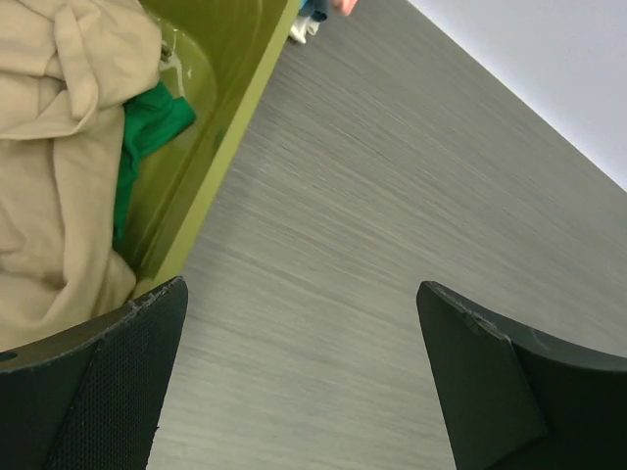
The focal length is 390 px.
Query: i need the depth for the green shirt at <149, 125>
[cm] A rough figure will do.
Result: 30 cm
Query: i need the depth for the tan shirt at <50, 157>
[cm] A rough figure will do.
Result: 24 cm
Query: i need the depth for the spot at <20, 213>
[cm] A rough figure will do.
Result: 23 cm
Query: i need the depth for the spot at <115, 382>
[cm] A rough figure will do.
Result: 9 cm
